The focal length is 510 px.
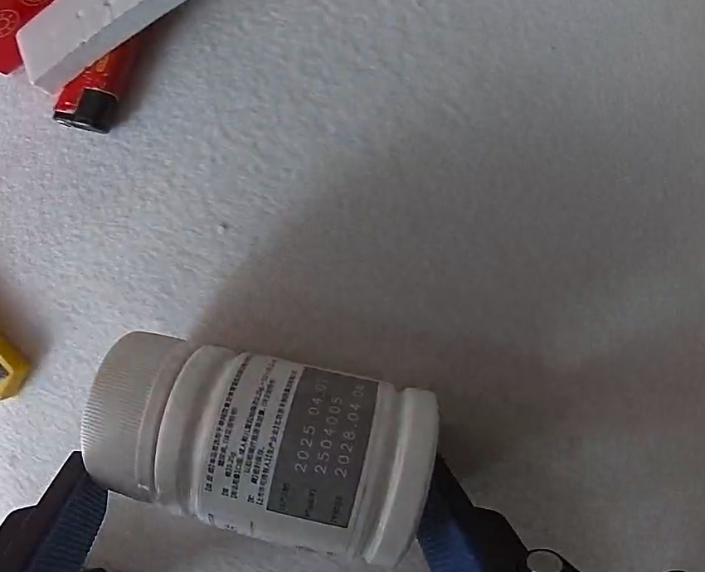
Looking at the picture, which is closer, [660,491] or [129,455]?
[129,455]

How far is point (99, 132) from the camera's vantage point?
128 millimetres

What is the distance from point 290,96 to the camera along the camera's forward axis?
0.126 m

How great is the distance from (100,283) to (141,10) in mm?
77

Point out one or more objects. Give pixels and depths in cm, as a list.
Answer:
- white pill bottle (260,447): 8.7 cm
- red lighter (109,75): 12.0 cm

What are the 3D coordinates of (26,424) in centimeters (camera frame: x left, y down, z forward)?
(10.2, 4.3, 13.3)

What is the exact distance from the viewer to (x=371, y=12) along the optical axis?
12.4 centimetres

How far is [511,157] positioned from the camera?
0.122 m

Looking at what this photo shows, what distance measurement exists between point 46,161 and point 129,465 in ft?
0.325

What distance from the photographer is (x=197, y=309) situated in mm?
128

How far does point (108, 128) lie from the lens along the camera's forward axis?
0.415 feet

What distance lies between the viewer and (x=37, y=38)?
0.111 m

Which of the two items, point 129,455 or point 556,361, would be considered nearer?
point 129,455

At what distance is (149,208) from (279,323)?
47 millimetres

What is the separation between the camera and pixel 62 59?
110 mm

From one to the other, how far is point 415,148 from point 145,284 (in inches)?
3.11

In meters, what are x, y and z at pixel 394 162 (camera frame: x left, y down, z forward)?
(-0.011, -0.030, 0.124)

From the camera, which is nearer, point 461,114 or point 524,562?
point 524,562
